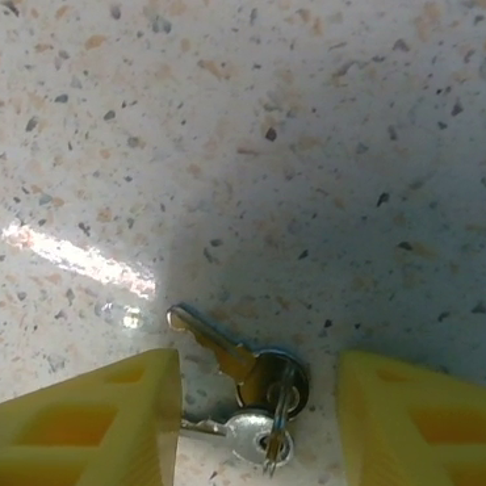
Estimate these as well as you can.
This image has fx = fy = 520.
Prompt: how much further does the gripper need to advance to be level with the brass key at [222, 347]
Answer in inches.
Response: 0.2 inches.

